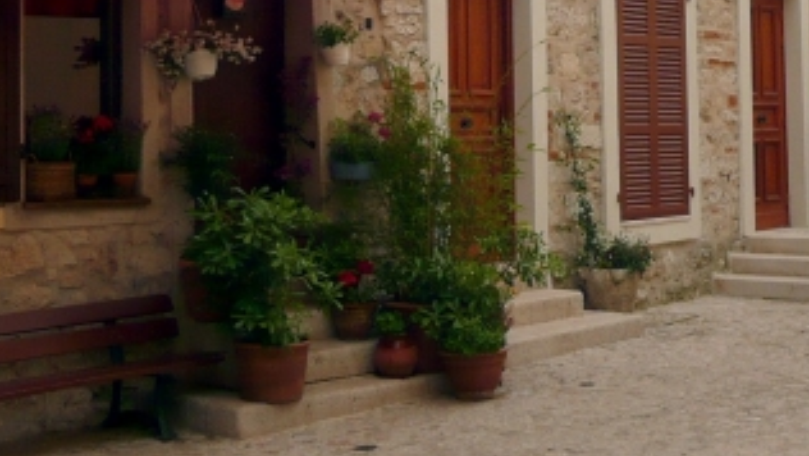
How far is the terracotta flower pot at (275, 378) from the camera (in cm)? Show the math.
Edge pixels: (235, 372), (307, 372)
Physical size ≈ 31.8 cm
Size in the image = 307 - 235 = 72 px
Focal length ≈ 1560 px
Distance = focal length * physical size / size in the image = 1560 * 31.8 / 72 = 689.0 cm
